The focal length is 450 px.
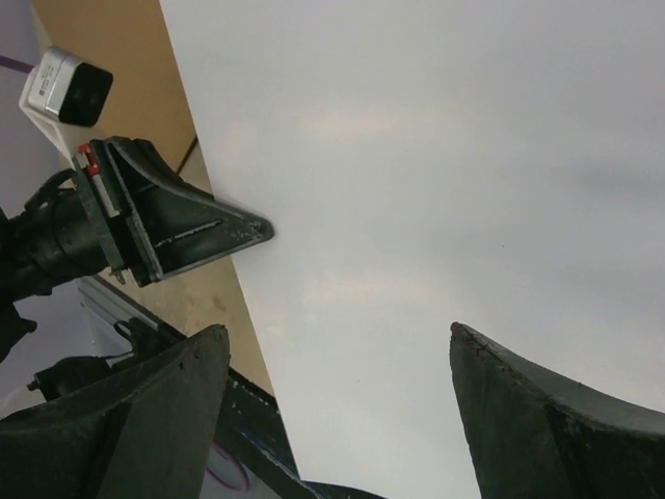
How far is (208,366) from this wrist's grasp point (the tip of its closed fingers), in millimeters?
43

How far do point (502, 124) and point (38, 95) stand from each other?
0.926 feet

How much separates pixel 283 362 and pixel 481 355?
285 mm

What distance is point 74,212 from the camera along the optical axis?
305 mm

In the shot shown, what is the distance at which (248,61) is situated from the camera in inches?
12.74

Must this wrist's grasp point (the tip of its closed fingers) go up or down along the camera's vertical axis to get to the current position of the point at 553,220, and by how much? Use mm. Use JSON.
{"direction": "up", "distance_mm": 43}

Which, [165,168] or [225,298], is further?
[225,298]

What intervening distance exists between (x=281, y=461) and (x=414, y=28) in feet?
1.37

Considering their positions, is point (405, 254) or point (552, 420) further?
point (405, 254)

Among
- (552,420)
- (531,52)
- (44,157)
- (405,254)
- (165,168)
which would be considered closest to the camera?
(552,420)

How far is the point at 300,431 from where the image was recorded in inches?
15.27

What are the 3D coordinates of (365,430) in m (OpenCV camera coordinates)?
(0.026, 0.142, 0.350)

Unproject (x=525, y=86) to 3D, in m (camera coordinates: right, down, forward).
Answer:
(0.094, -0.079, 0.216)

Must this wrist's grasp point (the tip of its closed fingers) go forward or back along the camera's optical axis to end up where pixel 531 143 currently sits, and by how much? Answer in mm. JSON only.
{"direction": "forward", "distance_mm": 73}

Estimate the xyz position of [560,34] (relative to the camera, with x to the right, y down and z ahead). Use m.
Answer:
(0.103, -0.097, 0.201)

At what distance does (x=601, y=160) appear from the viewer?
7.95 inches

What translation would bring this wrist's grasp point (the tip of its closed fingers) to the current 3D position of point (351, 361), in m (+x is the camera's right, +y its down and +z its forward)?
(0.013, 0.057, 0.193)

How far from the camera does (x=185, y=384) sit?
107mm

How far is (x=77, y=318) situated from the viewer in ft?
2.58

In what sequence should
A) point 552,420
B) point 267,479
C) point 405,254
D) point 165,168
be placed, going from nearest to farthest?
point 552,420, point 405,254, point 165,168, point 267,479

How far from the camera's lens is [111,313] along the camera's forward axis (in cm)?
70.0

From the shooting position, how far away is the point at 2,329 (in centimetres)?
32.0

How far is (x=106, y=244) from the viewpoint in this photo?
29.4 cm

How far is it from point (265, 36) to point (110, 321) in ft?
1.85

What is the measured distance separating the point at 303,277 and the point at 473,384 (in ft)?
0.76

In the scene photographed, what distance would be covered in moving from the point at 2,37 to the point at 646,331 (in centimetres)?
78.3

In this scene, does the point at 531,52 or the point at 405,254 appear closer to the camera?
the point at 531,52
